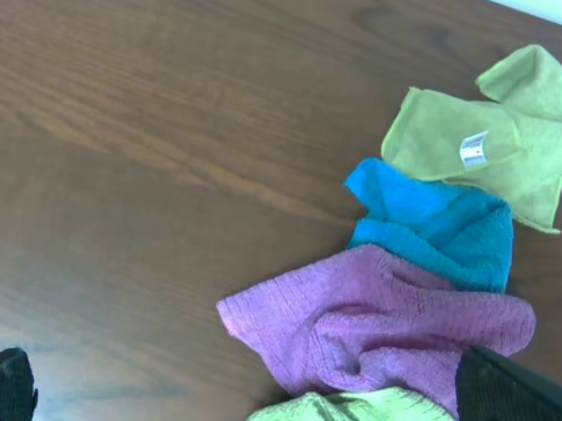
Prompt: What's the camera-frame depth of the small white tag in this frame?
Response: approx. 41.6 cm

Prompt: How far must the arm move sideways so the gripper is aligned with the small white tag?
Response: right 22.1 cm

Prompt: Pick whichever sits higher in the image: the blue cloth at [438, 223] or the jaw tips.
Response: the blue cloth at [438, 223]

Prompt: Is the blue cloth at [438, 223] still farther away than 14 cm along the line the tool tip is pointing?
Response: yep

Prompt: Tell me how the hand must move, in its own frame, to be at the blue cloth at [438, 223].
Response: right 18.7 cm, down 10.2 cm, forward 30.3 cm

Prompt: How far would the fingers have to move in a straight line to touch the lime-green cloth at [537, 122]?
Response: approx. 44.7 cm

